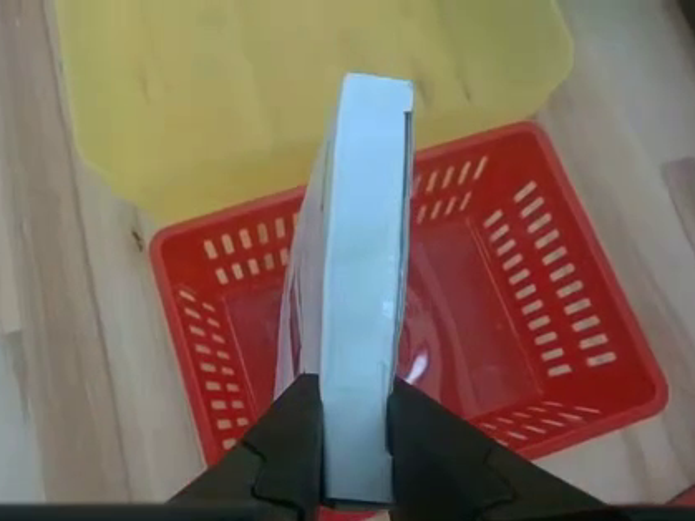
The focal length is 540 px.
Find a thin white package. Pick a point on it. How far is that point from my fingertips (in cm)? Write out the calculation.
Where the fingertips would meet: at (351, 395), depth ≈ 10.9 cm
Thin white package: at (359, 284), depth ≈ 9.9 cm
Forward = object depth - fingertip depth = 9.9 - 10.9 = -1.0 cm
Right of the fingertips ≈ 0.0 cm
Down from the fingertips ≈ -2.2 cm
Straight-line distance = sqrt(forward^2 + right^2 + down^2) = sqrt((-1.0)^2 + 0.0^2 + (-2.2)^2) = 2.4 cm
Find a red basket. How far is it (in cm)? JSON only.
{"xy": [546, 359], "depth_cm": 22.5}
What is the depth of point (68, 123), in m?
0.27
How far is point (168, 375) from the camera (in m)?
0.24
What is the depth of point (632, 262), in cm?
25.0
